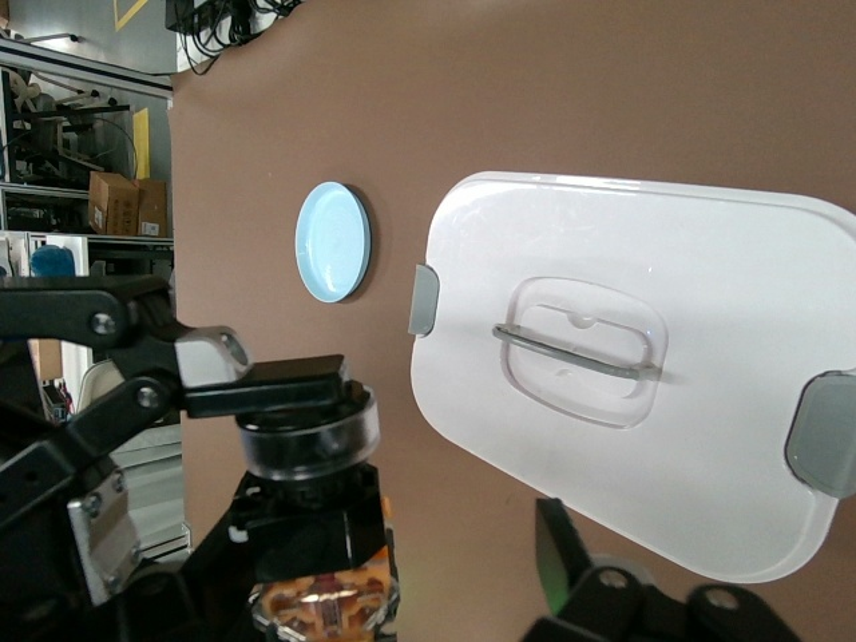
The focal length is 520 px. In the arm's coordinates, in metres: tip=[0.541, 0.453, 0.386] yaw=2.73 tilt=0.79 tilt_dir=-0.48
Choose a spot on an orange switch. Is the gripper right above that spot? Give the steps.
Orange switch: pixel (323, 599)
Going straight down, the gripper lands at: (672, 396)
Error right in the image ≈ 0.027 m, after correcting for the viewing angle (in raw pixels, the point is left of the landing spot)
Error up in the image ≈ 0.002 m
Image right, in the arm's axes = (cos(yaw), sin(yaw)) = (cos(2.73), sin(2.73)) = (-0.916, 0.400)
Image up, in the arm's axes = (-sin(yaw), cos(yaw)) = (-0.400, -0.916)
Move = error right · image right + error up · image up = 0.027 · (-0.916, 0.400) + 0.002 · (-0.400, -0.916) = (-0.026, 0.009) m
Goal = tip + move = (0.541, 0.453) + (-0.026, 0.009) = (0.515, 0.462) m
Length of the move = √((-0.026)² + 0.009²) = 0.028 m
Lined up (within 0.02 m)? 0.028 ≥ 0.02, so no
